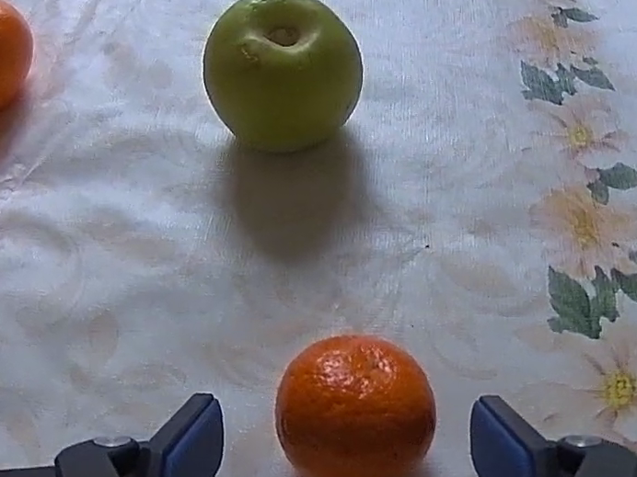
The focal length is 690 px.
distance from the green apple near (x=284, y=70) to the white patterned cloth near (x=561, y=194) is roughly 9 centimeters
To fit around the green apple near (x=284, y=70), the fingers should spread 5 centimeters.
